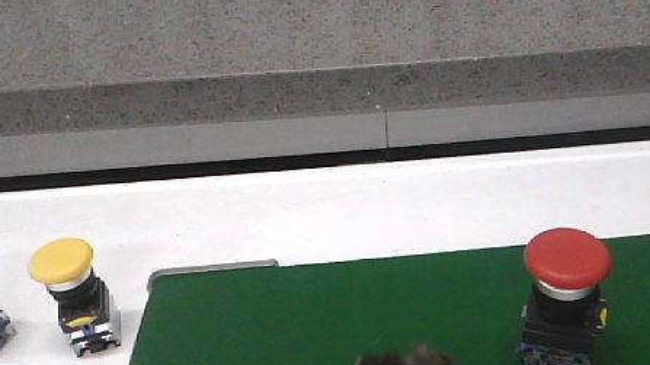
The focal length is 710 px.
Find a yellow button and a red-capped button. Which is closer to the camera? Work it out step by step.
Yellow button: pixel (60, 262), depth ≈ 43.7 cm
Red-capped button: pixel (564, 258), depth ≈ 32.7 cm
Compare the depths: 32.7 < 43.7
Closer: red-capped button
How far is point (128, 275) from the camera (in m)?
0.54
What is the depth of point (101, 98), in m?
0.57
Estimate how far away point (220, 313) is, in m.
0.41
